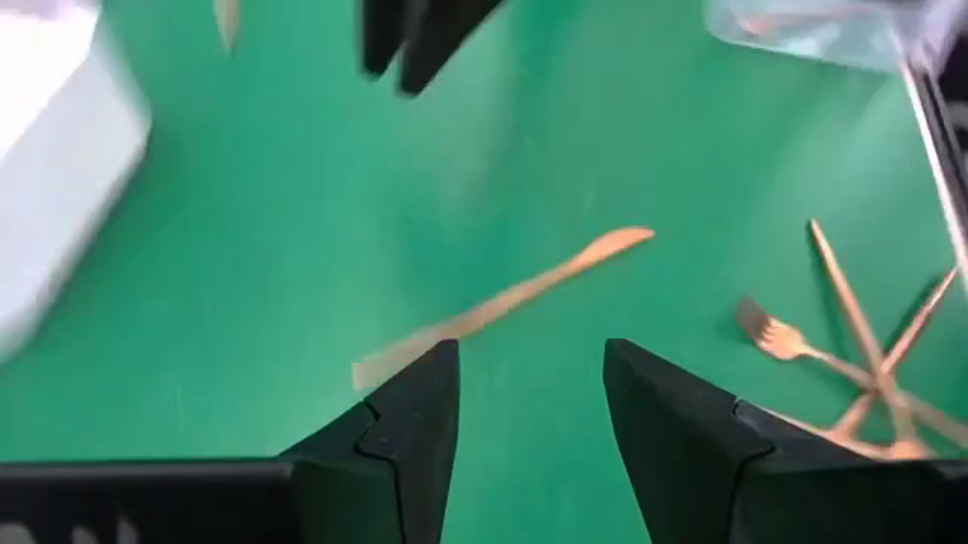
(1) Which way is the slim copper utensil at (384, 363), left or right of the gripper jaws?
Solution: left
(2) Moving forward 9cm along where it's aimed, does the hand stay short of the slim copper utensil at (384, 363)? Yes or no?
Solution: yes
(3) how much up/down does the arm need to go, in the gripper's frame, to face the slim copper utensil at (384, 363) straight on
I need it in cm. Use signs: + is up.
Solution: -9.1
